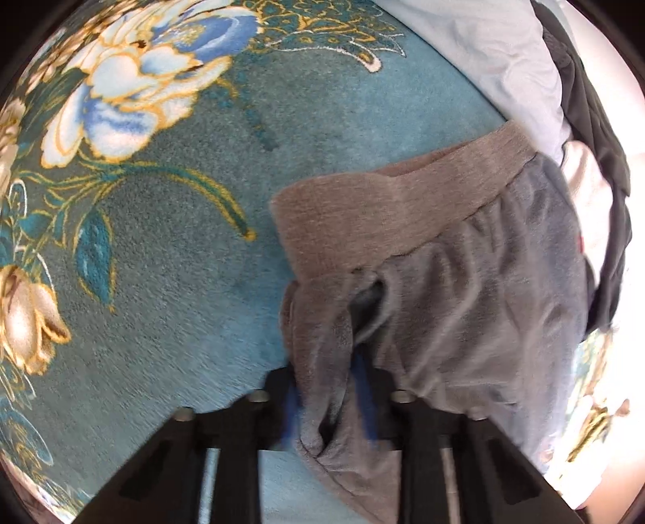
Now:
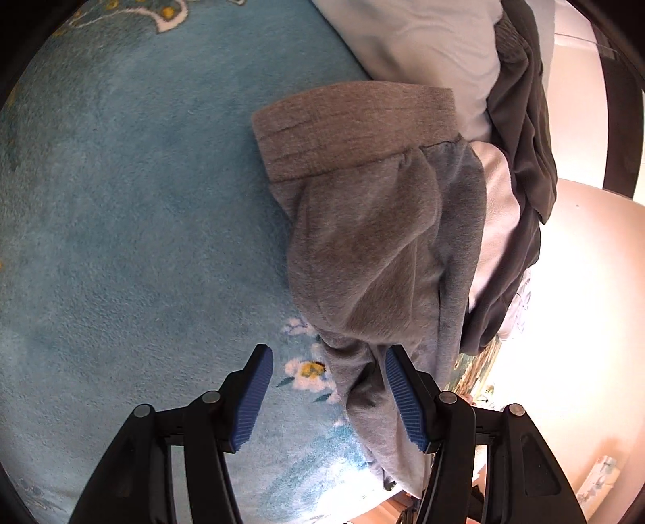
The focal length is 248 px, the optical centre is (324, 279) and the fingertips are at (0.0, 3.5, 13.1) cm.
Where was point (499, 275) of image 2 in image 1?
[612, 250]
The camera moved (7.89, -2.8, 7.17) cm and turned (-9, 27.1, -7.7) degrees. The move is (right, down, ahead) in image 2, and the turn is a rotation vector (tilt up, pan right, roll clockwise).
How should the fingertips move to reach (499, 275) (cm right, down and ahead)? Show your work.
In image 1: (612, 250)
Lens distortion: too large to triangulate
Estimated depth ~ 25.8 cm
Right of the camera ~ 22.4 cm
Down from the camera ~ -0.5 cm
Offset = (right, down, depth) - fingertips = (22.4, -0.5, 25.8) - (0.0, 3.5, 13.1) = (22.4, -4.0, 12.7) cm
Would closing now pinch that exact spot? no
